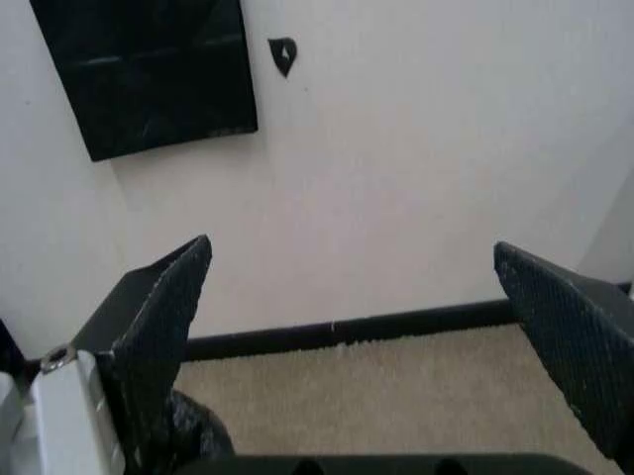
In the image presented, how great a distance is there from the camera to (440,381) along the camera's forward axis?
26.15 inches

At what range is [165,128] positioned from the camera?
1.870ft

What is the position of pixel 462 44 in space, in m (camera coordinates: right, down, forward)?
(0.251, -0.249, 0.541)

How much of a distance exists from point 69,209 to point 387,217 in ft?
2.150

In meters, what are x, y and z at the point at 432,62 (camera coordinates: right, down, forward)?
(0.204, -0.229, 0.552)

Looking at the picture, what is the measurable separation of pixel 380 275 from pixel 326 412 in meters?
0.246

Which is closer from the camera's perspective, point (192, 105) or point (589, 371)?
point (589, 371)

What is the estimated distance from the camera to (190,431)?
344mm

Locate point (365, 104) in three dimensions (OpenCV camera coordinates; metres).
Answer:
(0.092, -0.183, 0.578)

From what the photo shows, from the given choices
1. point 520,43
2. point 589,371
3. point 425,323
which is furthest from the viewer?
point 425,323

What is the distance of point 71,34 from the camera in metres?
0.495

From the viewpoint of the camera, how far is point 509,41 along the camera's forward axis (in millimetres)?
539

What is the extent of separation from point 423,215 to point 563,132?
0.903 ft

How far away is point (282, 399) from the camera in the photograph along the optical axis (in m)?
0.687

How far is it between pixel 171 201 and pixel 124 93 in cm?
17.1

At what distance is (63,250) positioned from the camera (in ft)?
2.267

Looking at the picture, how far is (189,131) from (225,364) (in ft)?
1.408

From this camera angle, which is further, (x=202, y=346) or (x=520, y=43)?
(x=202, y=346)

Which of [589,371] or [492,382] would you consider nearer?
[589,371]

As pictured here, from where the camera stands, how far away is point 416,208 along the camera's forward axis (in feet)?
2.149

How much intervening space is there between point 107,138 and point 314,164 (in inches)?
14.68

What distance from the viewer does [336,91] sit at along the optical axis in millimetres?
570

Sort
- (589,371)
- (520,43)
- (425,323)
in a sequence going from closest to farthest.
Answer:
(589,371) < (520,43) < (425,323)
